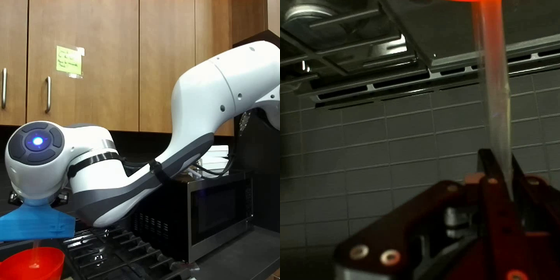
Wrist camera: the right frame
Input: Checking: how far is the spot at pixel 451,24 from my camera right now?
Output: 14.0 inches.
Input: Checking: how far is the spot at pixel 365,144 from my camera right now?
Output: 23.2 inches.
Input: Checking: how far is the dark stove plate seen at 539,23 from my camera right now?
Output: 14.5 inches.
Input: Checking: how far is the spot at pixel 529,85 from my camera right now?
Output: 19.8 inches.
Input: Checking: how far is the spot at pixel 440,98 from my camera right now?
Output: 21.8 inches.
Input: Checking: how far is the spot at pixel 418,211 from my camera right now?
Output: 4.1 inches.
